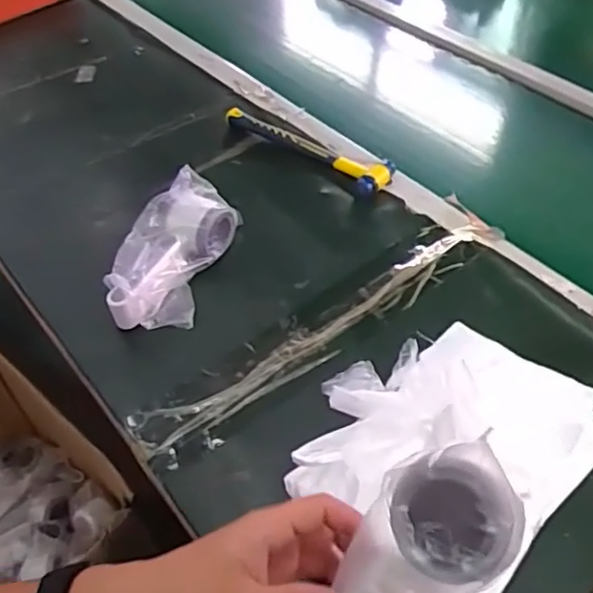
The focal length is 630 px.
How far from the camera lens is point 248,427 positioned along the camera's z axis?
1.784 ft

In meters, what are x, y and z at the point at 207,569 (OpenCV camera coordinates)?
(-0.048, 0.148, 0.340)

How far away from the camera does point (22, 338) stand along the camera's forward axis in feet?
3.72

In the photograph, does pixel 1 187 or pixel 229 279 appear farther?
pixel 1 187

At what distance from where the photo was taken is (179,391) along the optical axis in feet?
1.86

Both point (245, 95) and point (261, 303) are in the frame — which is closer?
point (261, 303)

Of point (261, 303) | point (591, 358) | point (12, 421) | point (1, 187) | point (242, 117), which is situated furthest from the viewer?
point (12, 421)

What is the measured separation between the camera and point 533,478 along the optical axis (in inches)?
17.19

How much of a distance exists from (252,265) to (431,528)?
415mm

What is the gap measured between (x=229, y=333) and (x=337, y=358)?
0.11 meters

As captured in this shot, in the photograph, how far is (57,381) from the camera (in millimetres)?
1116

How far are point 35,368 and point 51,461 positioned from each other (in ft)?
0.59

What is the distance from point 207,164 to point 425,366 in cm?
42.2

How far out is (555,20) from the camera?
1431 mm

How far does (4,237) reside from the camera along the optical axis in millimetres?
722

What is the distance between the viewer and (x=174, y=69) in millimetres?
955

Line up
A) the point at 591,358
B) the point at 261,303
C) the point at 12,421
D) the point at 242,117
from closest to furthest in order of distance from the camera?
the point at 591,358 → the point at 261,303 → the point at 242,117 → the point at 12,421

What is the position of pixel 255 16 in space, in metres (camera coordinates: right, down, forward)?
(-0.086, -0.583, 1.309)

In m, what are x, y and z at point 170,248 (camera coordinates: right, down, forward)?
(-0.126, -0.048, 0.626)

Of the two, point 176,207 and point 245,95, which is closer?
point 176,207

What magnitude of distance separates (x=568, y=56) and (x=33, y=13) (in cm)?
117.6

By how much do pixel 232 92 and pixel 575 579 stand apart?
738mm

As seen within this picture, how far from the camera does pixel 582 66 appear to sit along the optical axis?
149.1 centimetres
